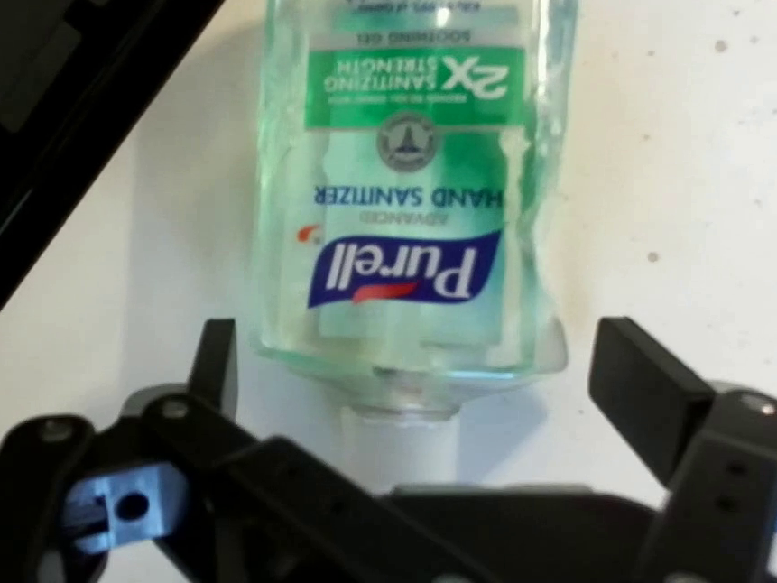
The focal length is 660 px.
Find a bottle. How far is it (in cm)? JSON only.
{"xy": [420, 22], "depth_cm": 14.2}
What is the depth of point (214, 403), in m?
0.124
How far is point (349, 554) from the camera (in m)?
0.075
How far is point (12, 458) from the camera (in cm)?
10.2
